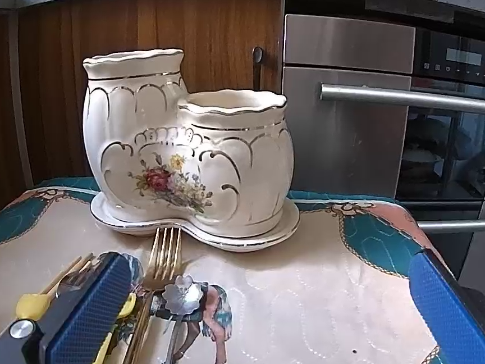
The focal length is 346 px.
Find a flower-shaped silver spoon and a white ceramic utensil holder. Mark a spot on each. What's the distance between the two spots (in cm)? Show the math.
Flower-shaped silver spoon: pixel (181, 297), depth ~ 21.0 cm
White ceramic utensil holder: pixel (187, 151), depth ~ 23.2 cm
Gap in the image plane ~ 9.6 cm
Depth gap = 23.2 - 21.0 = 2.2 cm
Total distance = sqrt(gap in the image plane**2 + depth gap**2) = sqrt(9.6**2 + 2.2**2) = 9.8 cm
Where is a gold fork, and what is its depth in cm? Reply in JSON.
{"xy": [160, 252], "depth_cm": 25.4}
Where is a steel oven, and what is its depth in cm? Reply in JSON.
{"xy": [449, 128], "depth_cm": 51.1}
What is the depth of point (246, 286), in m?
0.228
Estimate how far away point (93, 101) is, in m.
0.233
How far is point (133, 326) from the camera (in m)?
0.183
